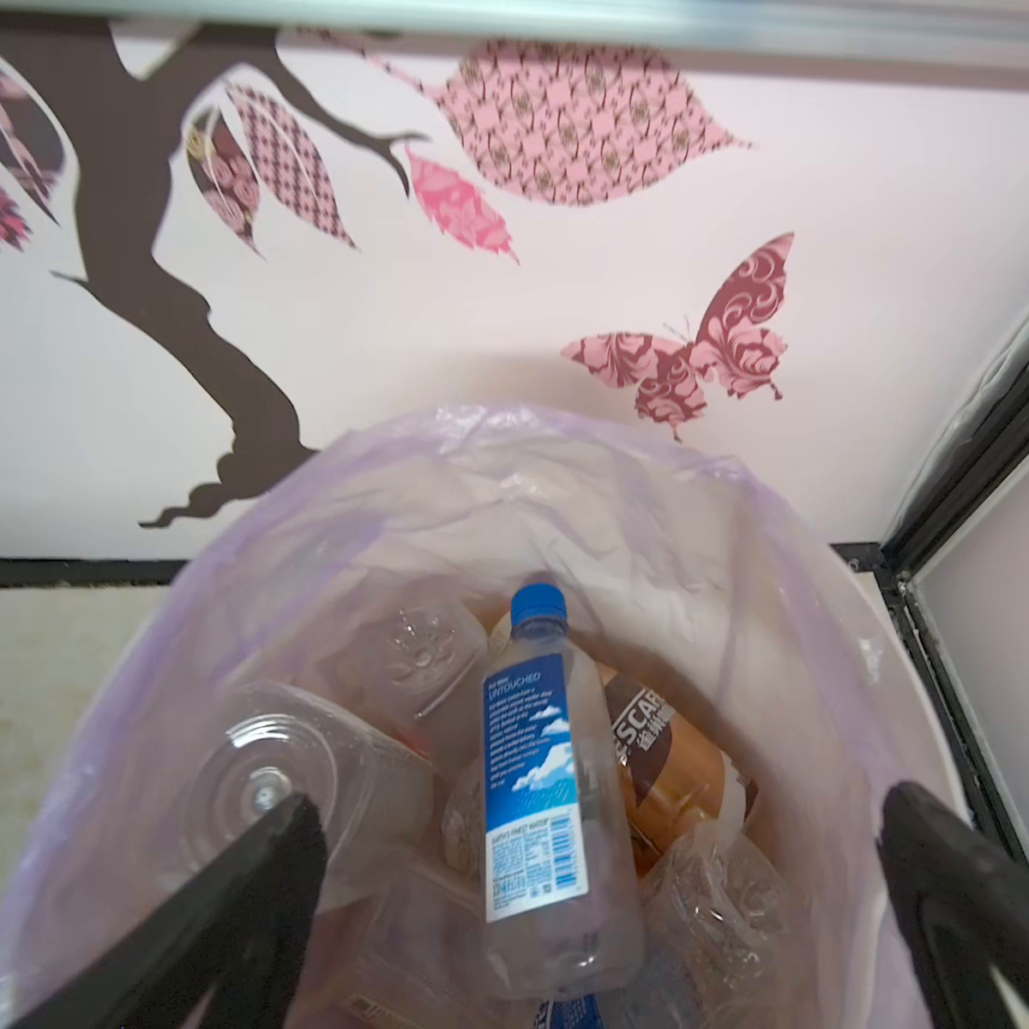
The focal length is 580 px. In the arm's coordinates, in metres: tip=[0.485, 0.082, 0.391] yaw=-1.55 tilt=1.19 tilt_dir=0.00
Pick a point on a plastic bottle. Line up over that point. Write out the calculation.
Plastic bottle: at (563, 894)
Where the gripper would land: (567, 936)
Gap right in the image ≈ -0.002 m
Gap up in the image ≈ 0.011 m
Image right, in the arm's axes = (cos(yaw), sin(yaw)) = (cos(-1.55), sin(-1.55)) = (0.021, -1.000)
Image up, in the arm's axes = (-sin(yaw), cos(yaw)) = (1.000, 0.021)
Move = gap right · image right + gap up · image up = -0.002 · (0.021, -1.000) + 0.011 · (1.000, 0.021) = (0.011, 0.002) m
New position = tip + move = (0.485, 0.082) + (0.011, 0.002) = (0.496, 0.084) m
Distance to move = √(0.011² + 0.002²) = 0.011 m
Lined up to begin with (within 0.02 m)? 0.011 < 0.02, so yes
